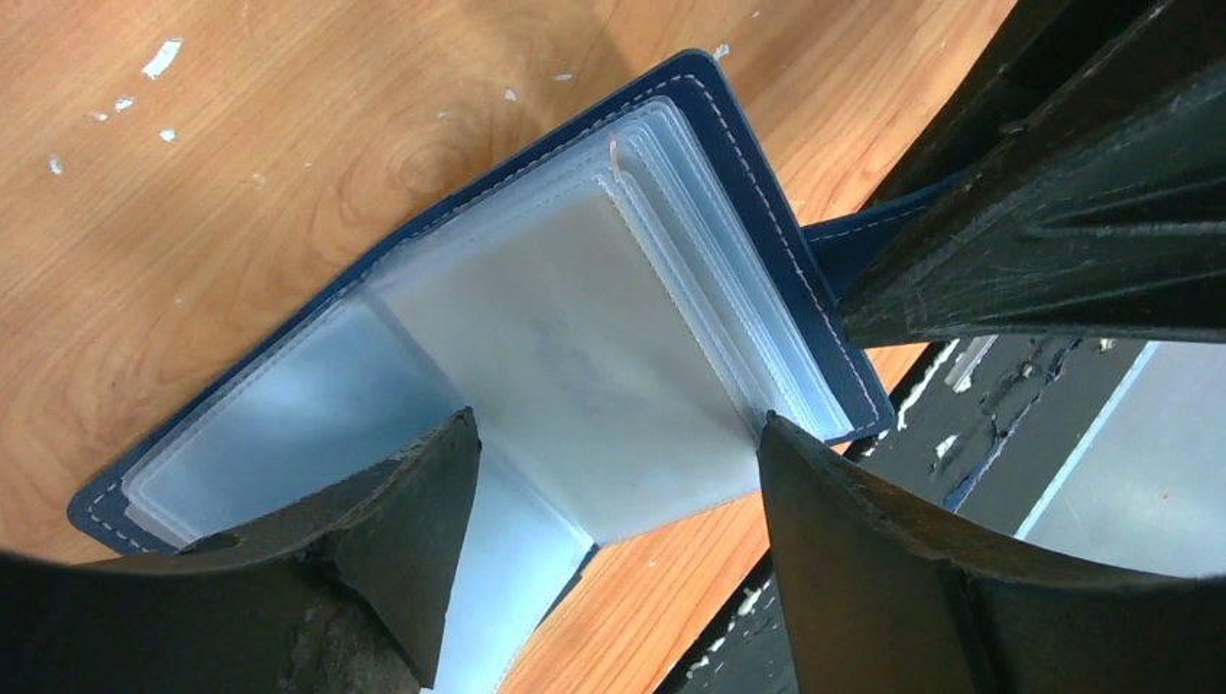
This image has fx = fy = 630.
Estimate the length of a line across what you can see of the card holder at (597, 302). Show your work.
True size ≈ 9.9 cm
Opposite edges: (367, 253), (578, 568)
Size in pixels = √((578 - 367)² + (568 - 253)²) = 379 px
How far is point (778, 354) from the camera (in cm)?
13.6
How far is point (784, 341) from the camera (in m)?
0.135
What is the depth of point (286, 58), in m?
0.122
